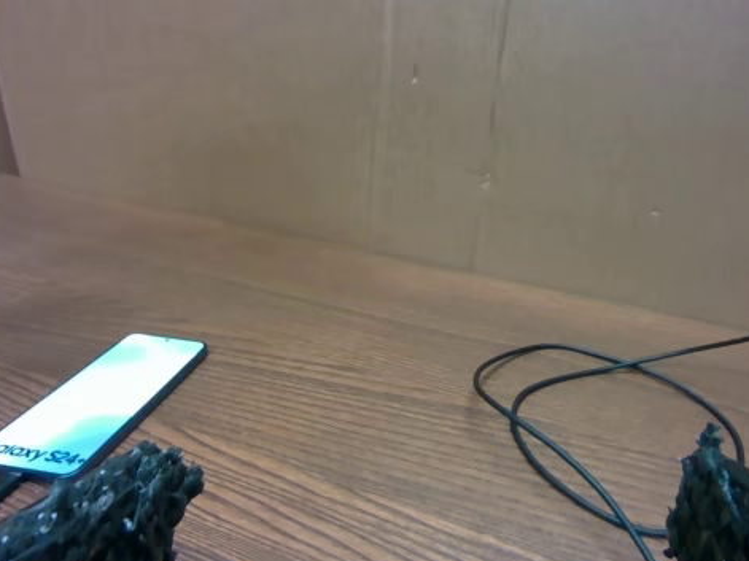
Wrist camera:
Does the end effector have to travel left to line up with the phone at x=51, y=444? Format: JSON -> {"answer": true}
From the tips of the fingers, how far forward along the approach axis is the phone at x=51, y=444 (centimetres)? Format: JSON -> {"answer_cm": 18.4}
